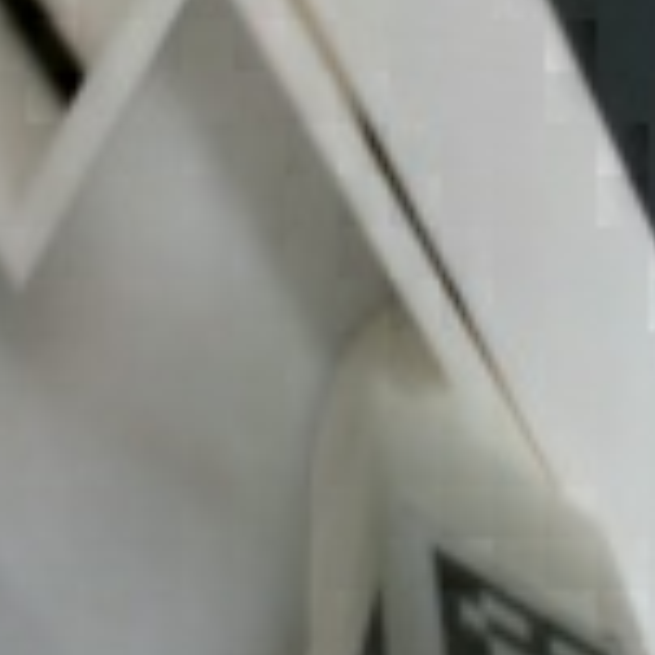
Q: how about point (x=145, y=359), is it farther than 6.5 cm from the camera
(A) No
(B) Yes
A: B
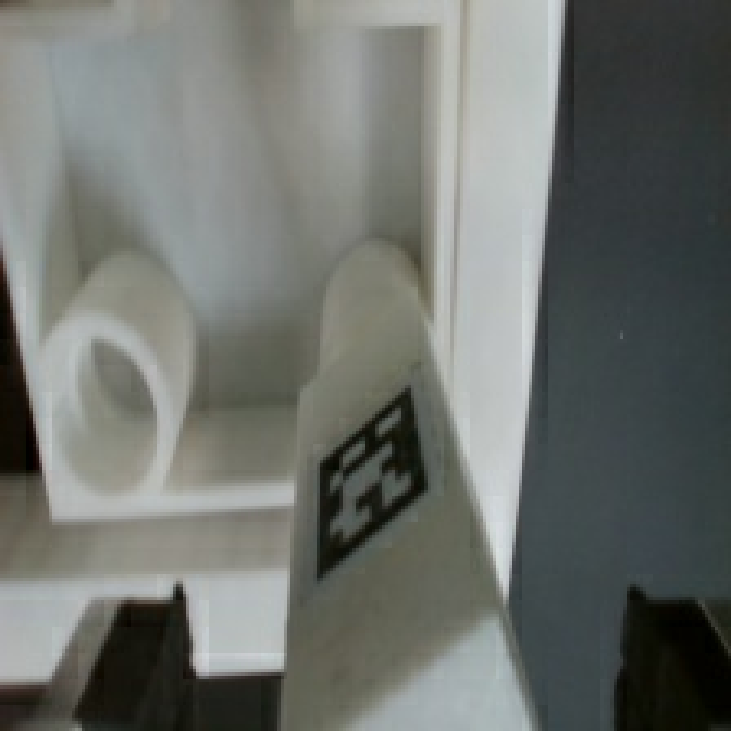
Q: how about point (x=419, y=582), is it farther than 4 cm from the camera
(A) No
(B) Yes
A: B
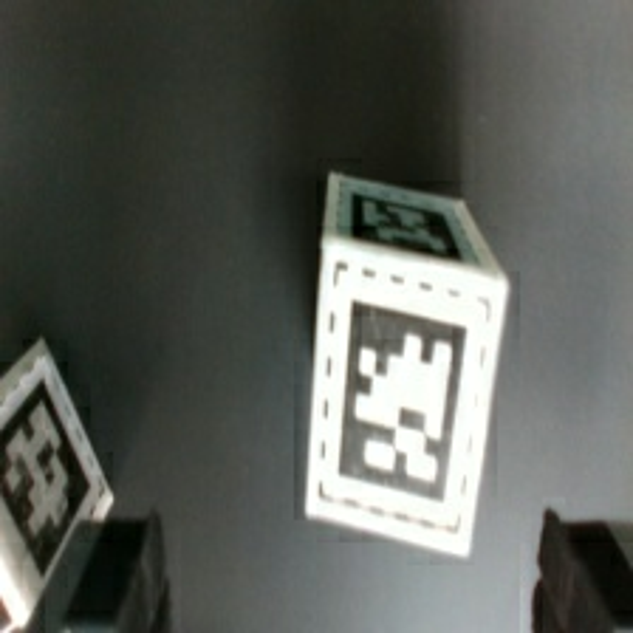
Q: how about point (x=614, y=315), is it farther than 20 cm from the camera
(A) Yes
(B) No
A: B
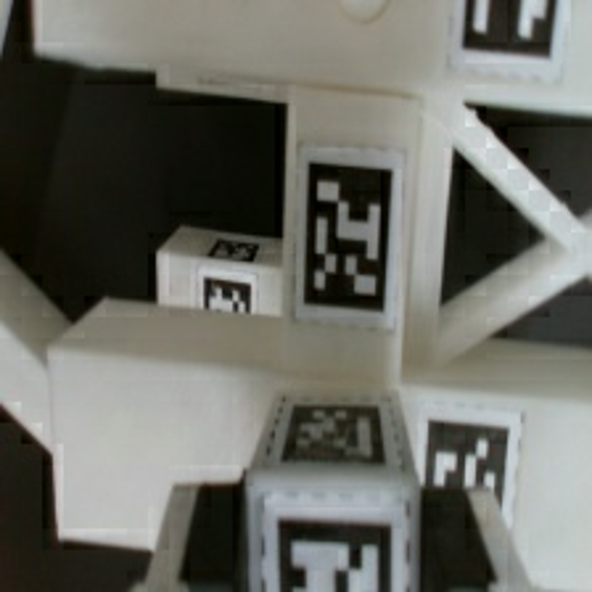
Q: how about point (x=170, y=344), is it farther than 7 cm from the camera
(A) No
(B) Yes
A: B
